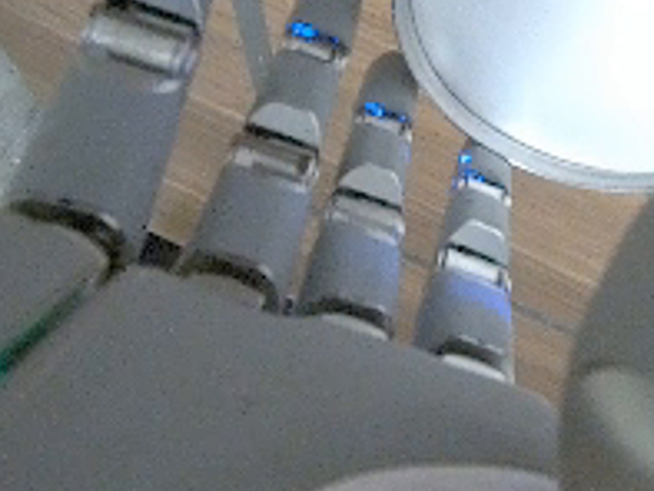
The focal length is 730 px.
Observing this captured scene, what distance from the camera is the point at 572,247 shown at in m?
0.458

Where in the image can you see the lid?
(575,18)

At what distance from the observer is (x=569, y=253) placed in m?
0.469

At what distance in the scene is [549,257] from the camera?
48.9 centimetres

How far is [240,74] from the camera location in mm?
488
